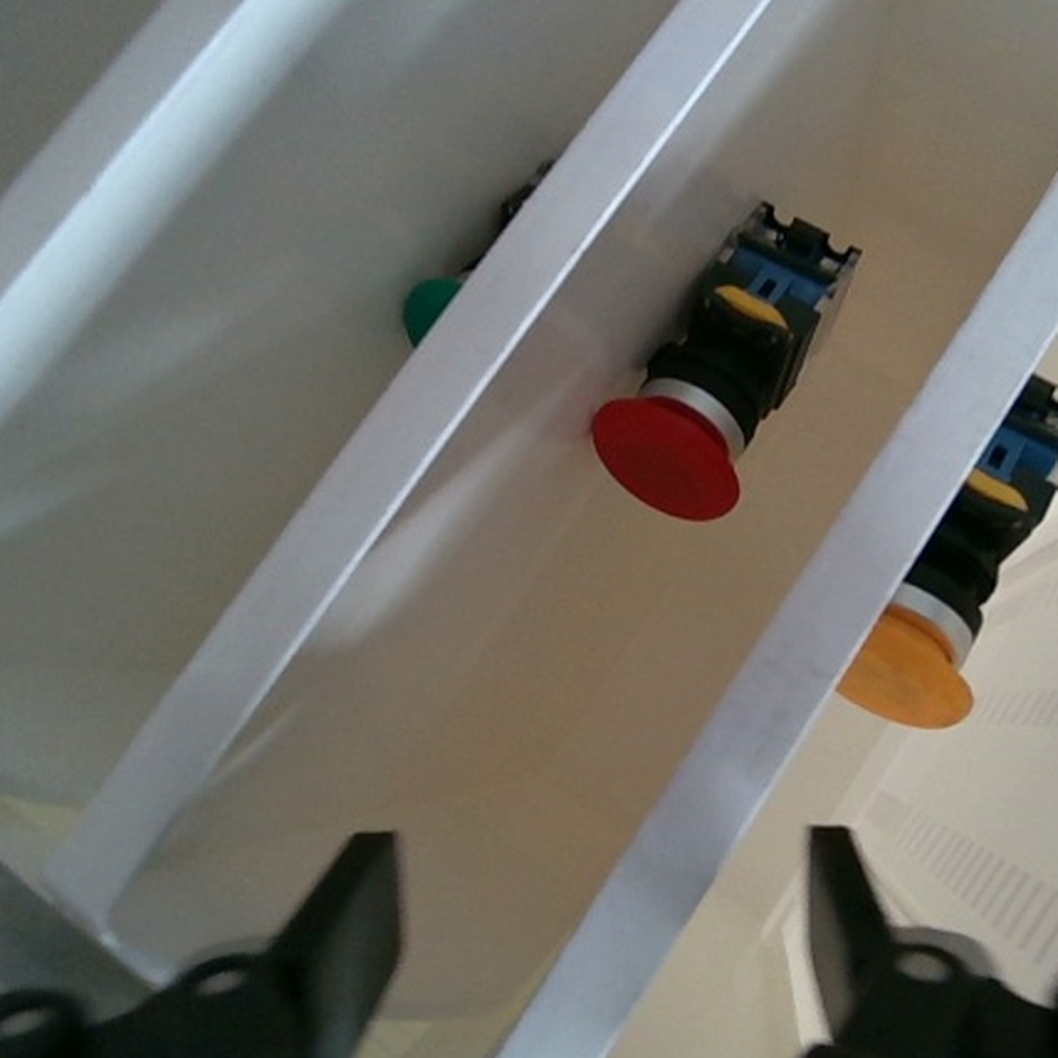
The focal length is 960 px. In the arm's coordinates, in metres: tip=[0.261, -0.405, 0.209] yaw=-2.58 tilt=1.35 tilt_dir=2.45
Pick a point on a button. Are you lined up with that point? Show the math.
Button: at (920, 629)
Where the gripper would land, going straight down: (356, 680)
Offset right in the picture: about 0.077 m
Offset up in the picture: about -0.030 m (measured in the arm's xy plane; from this camera angle, the point appears above the landing spot)
Picture right, in the arm's axes = (cos(yaw), sin(yaw)) = (cos(-2.58), sin(-2.58)) = (-0.846, -0.533)
Picture up, in the arm's axes = (-sin(yaw), cos(yaw)) = (0.533, -0.846)
Move = offset right * picture right + offset up * picture up = 0.077 * (-0.846, -0.533) + (-0.030) * (0.533, -0.846) = (-0.081, -0.016) m
Target = tip + move = (0.261, -0.405) + (-0.081, -0.016) = (0.180, -0.421) m
Distance to move = sqrt((-0.081)^2 + (-0.016)^2) = 0.083 m
Lined up (within 0.02 m)? 0.083 >= 0.02, so no
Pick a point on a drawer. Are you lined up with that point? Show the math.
Drawer: at (952, 401)
Where the gripper would land, going straight down: (356, 680)
Offset right in the picture: about 0.082 m
Offset up in the picture: about 0.053 m
Picture right, in the arm's axes = (cos(yaw), sin(yaw)) = (cos(-2.58), sin(-2.58)) = (-0.846, -0.533)
Picture up, in the arm's axes = (-sin(yaw), cos(yaw)) = (0.533, -0.846)
Move = offset right * picture right + offset up * picture up = 0.082 * (-0.846, -0.533) + 0.053 * (0.533, -0.846) = (-0.041, -0.089) m
Target = tip + move = (0.261, -0.405) + (-0.041, -0.089) = (0.220, -0.494) m
Distance to move = sqrt((-0.041)^2 + (-0.089)^2) = 0.098 m
Lined up (within 0.02 m)? 0.098 >= 0.02, so no
